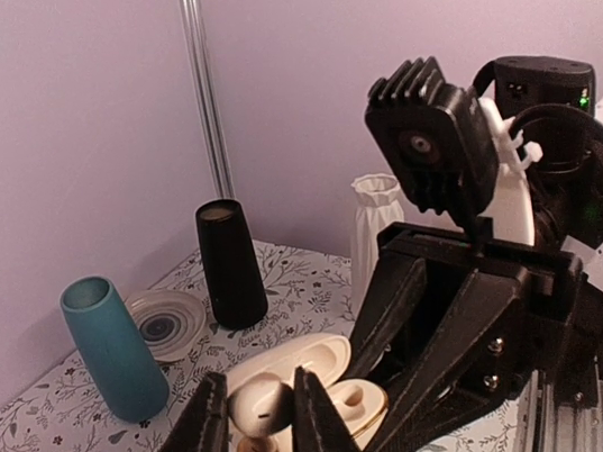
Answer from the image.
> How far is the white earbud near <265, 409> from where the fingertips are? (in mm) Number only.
7
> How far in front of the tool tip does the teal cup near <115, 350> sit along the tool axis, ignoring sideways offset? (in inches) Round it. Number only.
9
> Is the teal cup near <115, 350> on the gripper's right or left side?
left
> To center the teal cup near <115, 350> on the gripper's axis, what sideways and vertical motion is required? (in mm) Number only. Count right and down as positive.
-175, 261
